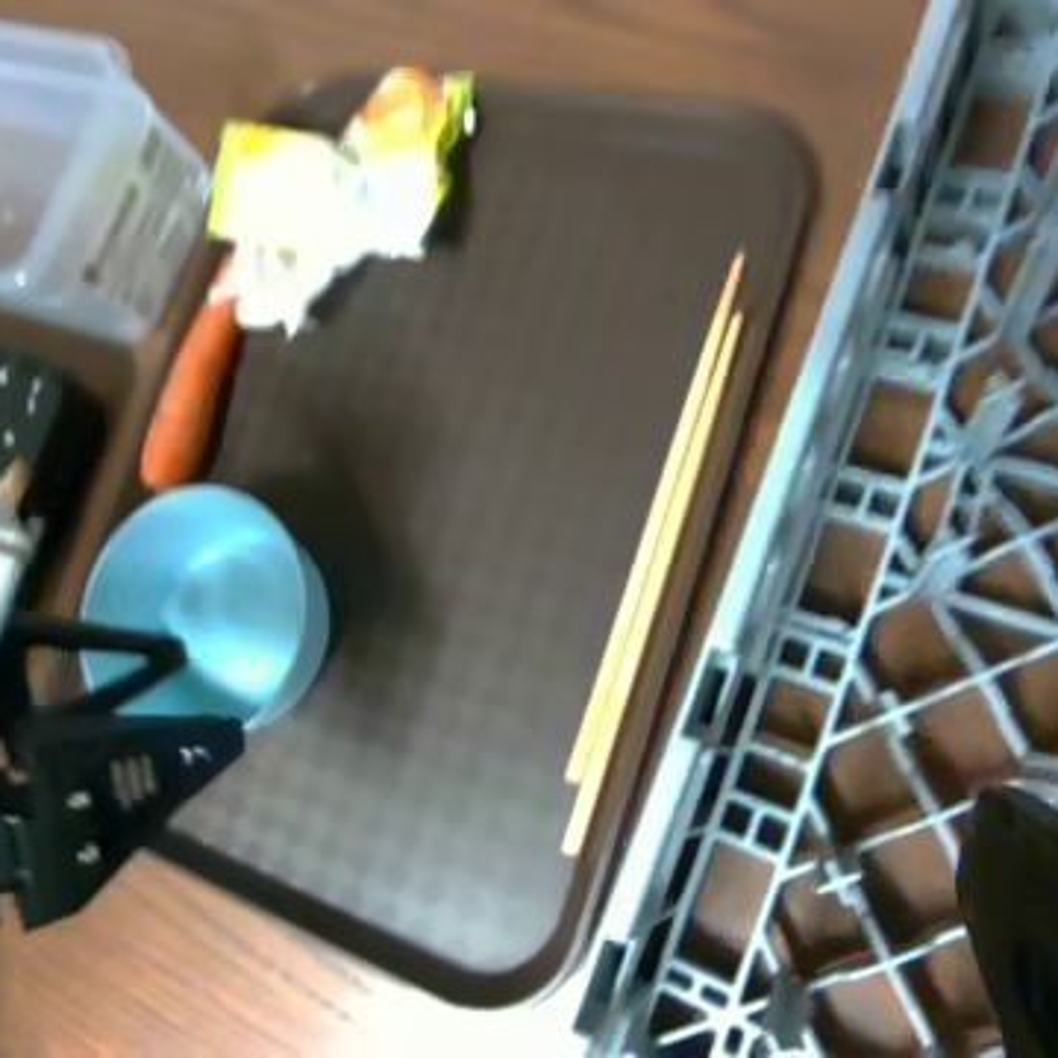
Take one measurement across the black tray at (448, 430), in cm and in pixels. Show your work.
Physical size ≈ 41.4 cm
Edges: (323, 935), (584, 96)
Size in the image = √((584 - 323)² + (935 - 96)²) = 879 px
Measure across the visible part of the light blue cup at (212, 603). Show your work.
Physical size ≈ 11.2 cm
Edges: (87, 588), (327, 618)
Size in the image = √((327 - 87)² + (618 - 588)²) = 242 px
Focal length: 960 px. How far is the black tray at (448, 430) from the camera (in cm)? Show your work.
Depth = focal length × physical size / size in the image = 960 × 41.4 / 879 = 45.2 cm
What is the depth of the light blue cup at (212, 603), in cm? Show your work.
Depth = focal length × physical size / size in the image = 960 × 11.2 / 242 = 44.4 cm
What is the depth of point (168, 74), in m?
0.577
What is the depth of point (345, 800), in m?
0.435
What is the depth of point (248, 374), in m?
0.504
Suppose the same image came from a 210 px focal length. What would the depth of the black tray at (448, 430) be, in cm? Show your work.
Depth = focal length × physical size / size in the image = 210 × 41.4 / 879 = 9.9 cm
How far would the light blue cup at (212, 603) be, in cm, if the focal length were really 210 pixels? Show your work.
Depth = focal length × physical size / size in the image = 210 × 11.2 / 242 = 9.7 cm
